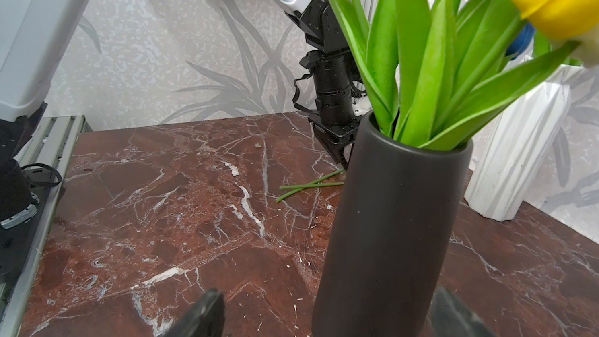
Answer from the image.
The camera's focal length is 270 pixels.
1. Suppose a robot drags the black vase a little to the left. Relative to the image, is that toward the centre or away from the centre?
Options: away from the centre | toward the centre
toward the centre
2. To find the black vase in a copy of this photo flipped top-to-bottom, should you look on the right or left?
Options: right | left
right
